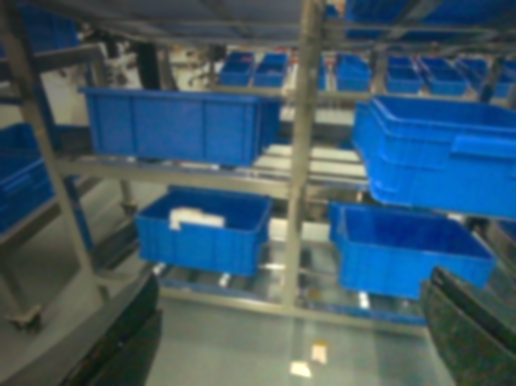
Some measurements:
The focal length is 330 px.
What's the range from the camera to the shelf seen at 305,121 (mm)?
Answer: 676 millimetres
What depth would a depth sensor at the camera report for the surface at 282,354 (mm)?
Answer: 1105 millimetres
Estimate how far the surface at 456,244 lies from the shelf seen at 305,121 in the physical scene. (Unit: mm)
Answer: 786 millimetres
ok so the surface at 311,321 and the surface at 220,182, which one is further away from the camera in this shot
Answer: The surface at 311,321
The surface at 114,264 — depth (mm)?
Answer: 1156 millimetres
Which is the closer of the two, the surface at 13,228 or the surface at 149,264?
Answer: The surface at 13,228
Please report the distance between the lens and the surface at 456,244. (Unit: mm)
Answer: 1115 millimetres
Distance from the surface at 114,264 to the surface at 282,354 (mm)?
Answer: 659 millimetres
